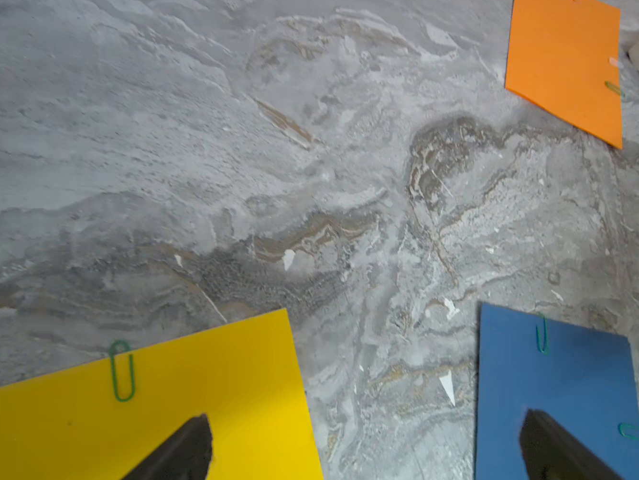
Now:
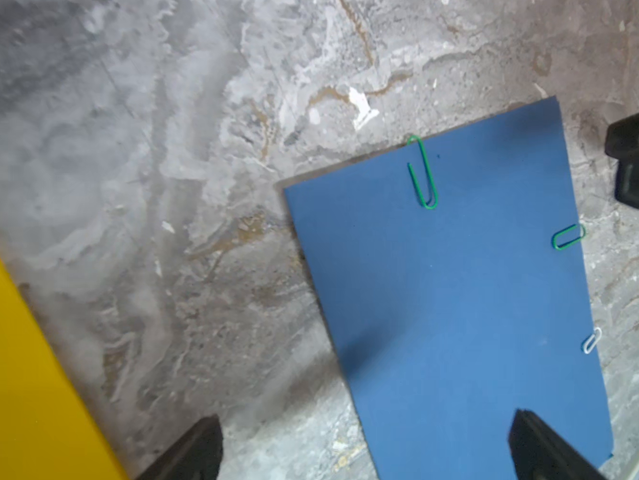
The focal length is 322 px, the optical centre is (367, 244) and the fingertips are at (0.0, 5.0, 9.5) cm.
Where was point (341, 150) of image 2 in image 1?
[441, 331]
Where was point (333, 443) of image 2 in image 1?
out of view
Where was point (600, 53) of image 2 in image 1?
[594, 269]
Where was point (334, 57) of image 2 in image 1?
[437, 284]
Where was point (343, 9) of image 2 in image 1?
[441, 261]
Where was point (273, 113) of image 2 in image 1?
[409, 312]
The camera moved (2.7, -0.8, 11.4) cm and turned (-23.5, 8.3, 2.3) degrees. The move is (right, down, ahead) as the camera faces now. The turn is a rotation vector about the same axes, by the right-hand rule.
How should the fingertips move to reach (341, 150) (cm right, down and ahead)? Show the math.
Match in image 1: (441, 331)
Lens distortion: small
With the camera's turn undone = (441, 331) rotated by (23.5, -8.3, -2.3) degrees = (392, 194)
Parallax in x = 392 - 341 = 51 px
Pixels from centre = 392 - 367 = 25 px
Depth = (focal length · move right - pixels from centre · move ahead) / parallax = (322 · 2.7 - 25 · 11.4) / 51 = (869.4 - 285) / 51 = 584.4 / 51 = 11.5 cm
Right of the camera ≈ -0.9 cm
Down from the camera ≈ -3.1 cm
Offset = (right, down, depth) - fingertips = (-0.9, -3.1, 11.5) - (0.0, 5.0, 9.5) = (-0.9, -8.1, 2.0) cm
Is that point where the fingertips would close? no
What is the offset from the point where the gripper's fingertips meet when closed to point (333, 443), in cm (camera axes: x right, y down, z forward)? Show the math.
Match in image 1: out of view, so can't triangulate
Estimated depth ≈ 12.4 cm
Right of the camera ≈ -1.3 cm
Down from the camera ≈ 7.2 cm
Offset = (right, down, depth) - fingertips = (-1.3, 7.2, 12.4) - (0.0, 5.0, 9.5) = (-1.3, 2.2, 2.9) cm
Is that point where the fingertips would close? no
